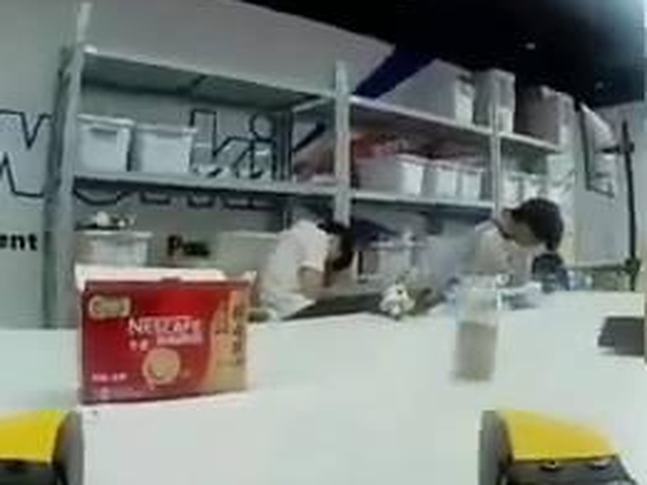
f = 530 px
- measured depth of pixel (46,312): 251.4 cm
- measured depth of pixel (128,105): 274.4 cm
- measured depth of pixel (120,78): 246.5 cm
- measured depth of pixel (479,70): 441.3 cm
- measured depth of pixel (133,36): 277.6 cm
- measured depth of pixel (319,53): 362.1 cm
